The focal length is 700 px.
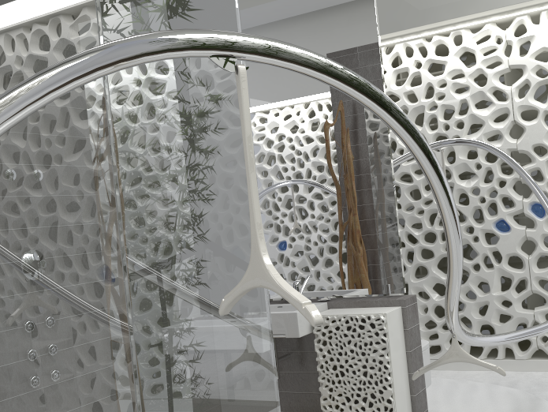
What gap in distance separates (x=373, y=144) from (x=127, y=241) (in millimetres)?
2448

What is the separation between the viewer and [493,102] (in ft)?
20.1

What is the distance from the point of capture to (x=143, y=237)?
2.26 m

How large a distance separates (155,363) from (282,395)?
250 cm

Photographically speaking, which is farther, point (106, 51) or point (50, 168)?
point (50, 168)

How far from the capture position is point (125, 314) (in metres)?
2.19

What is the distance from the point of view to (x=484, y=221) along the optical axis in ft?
20.5

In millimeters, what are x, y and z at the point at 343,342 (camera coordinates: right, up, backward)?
(406, -797, -4063)

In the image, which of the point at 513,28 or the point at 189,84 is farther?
the point at 513,28

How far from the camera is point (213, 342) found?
8.24ft

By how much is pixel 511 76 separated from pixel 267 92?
9.67ft

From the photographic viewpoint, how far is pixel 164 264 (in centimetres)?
233

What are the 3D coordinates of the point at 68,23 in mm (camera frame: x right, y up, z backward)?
(-652, 579, -2278)

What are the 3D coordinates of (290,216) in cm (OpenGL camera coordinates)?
(11, -7, -467)

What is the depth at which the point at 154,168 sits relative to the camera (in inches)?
92.2

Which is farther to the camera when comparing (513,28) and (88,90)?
(513,28)

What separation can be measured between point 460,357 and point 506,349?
12.6ft

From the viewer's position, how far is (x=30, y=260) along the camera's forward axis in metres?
2.41

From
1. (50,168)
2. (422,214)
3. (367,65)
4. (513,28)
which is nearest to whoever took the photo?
(50,168)

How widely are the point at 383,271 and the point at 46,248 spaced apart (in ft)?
8.04

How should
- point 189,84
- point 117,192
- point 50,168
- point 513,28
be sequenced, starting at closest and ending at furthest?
point 117,192
point 50,168
point 189,84
point 513,28

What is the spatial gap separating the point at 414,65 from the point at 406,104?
1.23 ft

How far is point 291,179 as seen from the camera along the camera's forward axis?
4.66m
